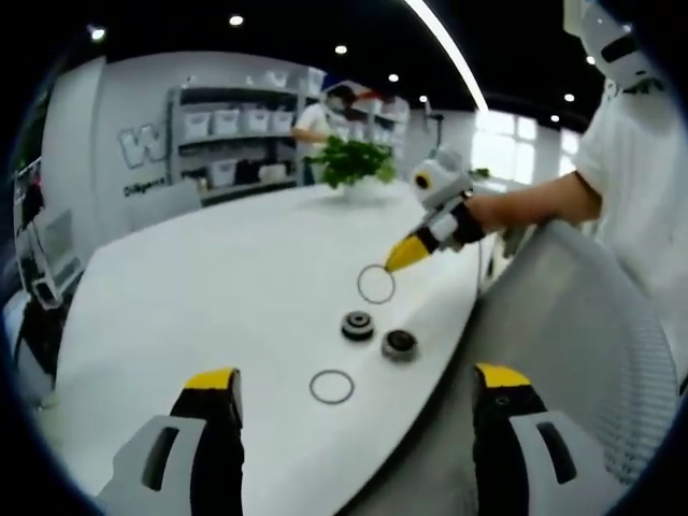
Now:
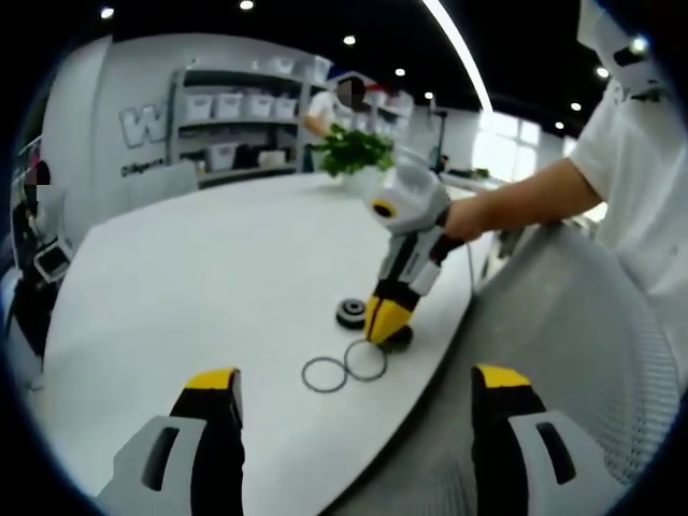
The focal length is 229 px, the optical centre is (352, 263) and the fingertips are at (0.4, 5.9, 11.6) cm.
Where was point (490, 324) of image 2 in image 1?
[495, 327]
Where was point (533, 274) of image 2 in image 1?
[535, 274]
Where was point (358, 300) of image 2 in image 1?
[362, 312]
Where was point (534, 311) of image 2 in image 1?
[536, 311]
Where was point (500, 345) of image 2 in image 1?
[504, 348]
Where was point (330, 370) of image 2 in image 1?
[337, 382]
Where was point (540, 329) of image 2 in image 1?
[542, 330]
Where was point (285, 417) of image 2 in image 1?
[294, 429]
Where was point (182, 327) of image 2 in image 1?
[191, 343]
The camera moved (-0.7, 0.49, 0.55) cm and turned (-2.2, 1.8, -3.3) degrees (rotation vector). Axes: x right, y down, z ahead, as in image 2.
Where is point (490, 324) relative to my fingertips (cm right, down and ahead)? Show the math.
Same point in image 1: (495, 327)
Lens distortion: too large to triangulate
Depth by eye ≈ 25.8 cm
Right of the camera ≈ 18.5 cm
Down from the camera ≈ 8.1 cm
From the fingertips = (right, down, depth) - fingertips = (18.5, 8.1, 25.8) - (0.4, 5.9, 11.6) = (18.1, 2.2, 14.2) cm
Would the fingertips close on that exact spot? no
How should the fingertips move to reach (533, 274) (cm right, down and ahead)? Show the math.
Same point in image 1: (535, 274)
Lens distortion: too large to triangulate
Depth by eye ≈ 23.4 cm
Right of the camera ≈ 24.1 cm
Down from the camera ≈ 1.4 cm
From the fingertips = (right, down, depth) - fingertips = (24.1, 1.4, 23.4) - (0.4, 5.9, 11.6) = (23.7, -4.5, 11.8) cm
Would the fingertips close on that exact spot? no
